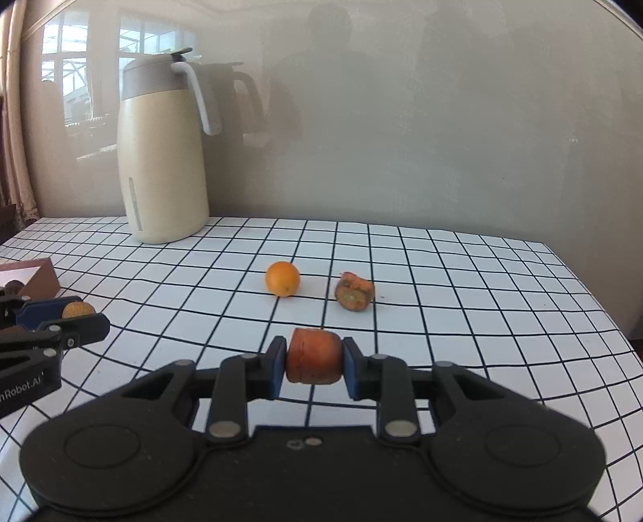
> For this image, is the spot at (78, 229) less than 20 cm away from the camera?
No
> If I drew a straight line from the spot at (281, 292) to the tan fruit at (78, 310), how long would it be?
Roughly 18.1 cm.
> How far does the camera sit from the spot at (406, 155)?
About 41.4 cm.
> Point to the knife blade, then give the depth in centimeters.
The camera can't see the knife blade from here.
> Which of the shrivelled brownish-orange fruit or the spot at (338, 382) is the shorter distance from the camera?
The spot at (338, 382) is closer.
